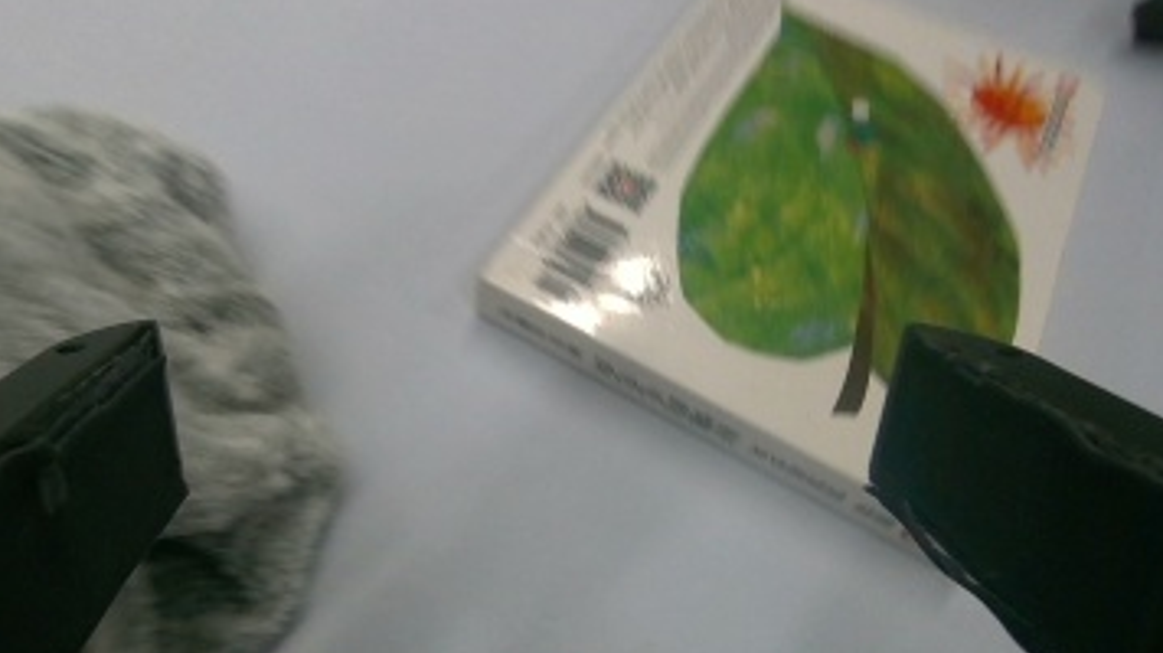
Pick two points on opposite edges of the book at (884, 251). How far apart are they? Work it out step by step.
Real span ≈ 12.9 cm
Opposite edges: (615, 103), (1036, 335)
Span in pixels = √((1036 − 615)² + (335 − 103)²) = 481 px
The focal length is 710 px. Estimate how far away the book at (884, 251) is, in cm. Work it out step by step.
Depth = focal length × real span ÷ span in pixels = 710 × 12.9 ÷ 481 = 19.0 cm
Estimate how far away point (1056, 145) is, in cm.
21.4
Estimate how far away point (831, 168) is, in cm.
20.6
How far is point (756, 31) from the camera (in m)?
0.235
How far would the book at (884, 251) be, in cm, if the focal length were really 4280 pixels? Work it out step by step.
Depth = focal length × real span ÷ span in pixels = 4280 × 12.9 ÷ 481 = 114.8 cm
